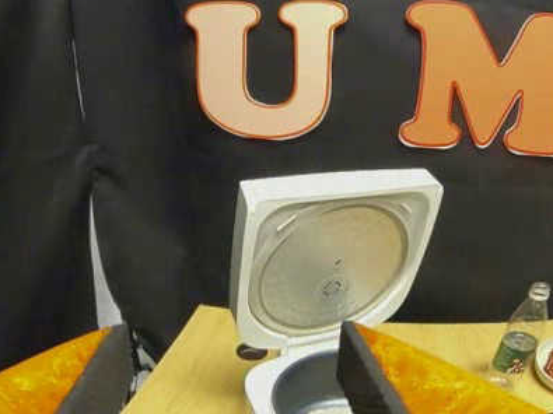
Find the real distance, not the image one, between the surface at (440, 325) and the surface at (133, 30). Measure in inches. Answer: 36.2 in
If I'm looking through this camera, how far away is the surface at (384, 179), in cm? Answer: 43.0 cm
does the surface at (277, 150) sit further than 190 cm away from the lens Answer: no
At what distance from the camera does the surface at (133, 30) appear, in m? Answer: 0.806 m
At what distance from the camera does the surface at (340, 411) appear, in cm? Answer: 57.1 cm
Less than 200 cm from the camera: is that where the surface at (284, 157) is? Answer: yes
